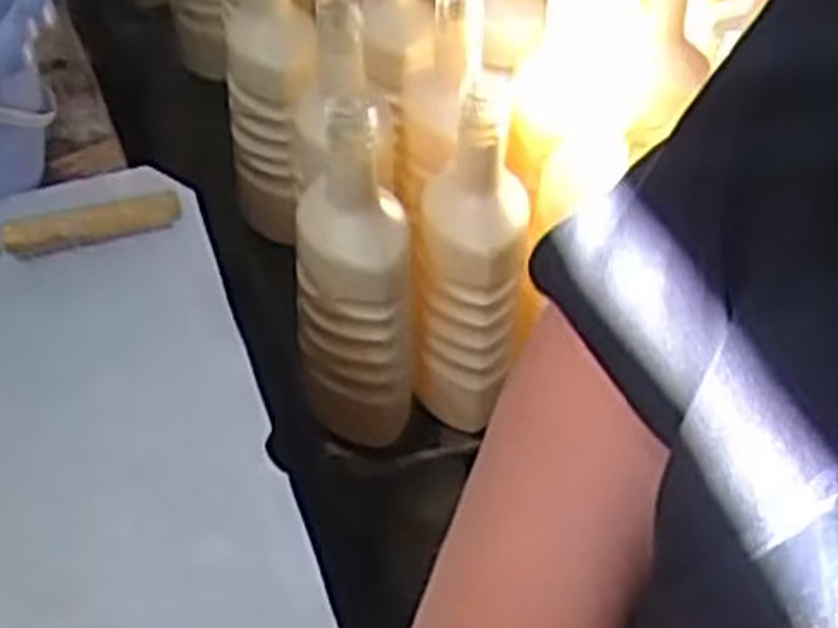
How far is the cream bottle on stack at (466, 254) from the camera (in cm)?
78.0
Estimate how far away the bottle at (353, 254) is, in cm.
75.7
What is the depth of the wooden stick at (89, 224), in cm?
61.6
